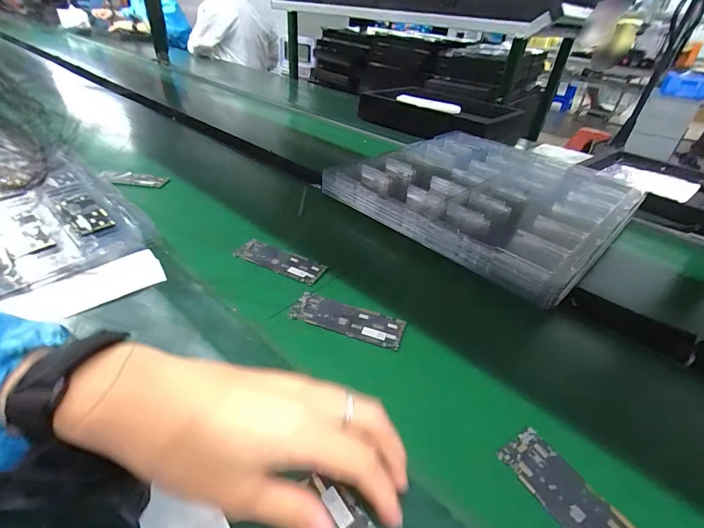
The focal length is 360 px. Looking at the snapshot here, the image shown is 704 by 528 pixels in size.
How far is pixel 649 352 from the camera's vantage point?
38.8cm

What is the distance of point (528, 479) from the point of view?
0.886ft

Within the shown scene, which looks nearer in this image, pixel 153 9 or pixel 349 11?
pixel 349 11

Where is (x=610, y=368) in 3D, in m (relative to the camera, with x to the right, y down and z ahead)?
(0.293, 0.119, 0.402)

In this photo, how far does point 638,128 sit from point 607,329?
2364 millimetres

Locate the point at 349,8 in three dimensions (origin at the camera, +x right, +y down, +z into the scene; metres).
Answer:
(-0.009, -0.842, 1.168)

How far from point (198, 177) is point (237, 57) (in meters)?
1.94

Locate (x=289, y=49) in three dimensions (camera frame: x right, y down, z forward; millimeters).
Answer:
(-351, -1214, 2005)

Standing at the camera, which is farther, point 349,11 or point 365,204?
point 349,11

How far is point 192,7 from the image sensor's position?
1.86 metres

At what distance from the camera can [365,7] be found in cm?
114.8

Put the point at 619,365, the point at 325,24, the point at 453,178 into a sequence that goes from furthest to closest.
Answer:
the point at 325,24, the point at 453,178, the point at 619,365

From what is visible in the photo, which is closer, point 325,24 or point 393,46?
point 393,46

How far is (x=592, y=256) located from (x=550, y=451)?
0.28 m

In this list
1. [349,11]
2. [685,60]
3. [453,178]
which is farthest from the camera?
[685,60]

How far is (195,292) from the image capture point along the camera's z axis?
40.4 centimetres

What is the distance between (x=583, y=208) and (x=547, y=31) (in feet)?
1.64

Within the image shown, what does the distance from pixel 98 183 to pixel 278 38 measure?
6.129 feet

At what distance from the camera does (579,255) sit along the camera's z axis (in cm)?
44.1

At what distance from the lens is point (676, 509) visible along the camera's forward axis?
0.867 feet

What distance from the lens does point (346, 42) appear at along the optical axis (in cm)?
140.9

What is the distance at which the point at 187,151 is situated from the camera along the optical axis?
89.3 centimetres

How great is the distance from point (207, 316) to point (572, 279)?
0.42 metres
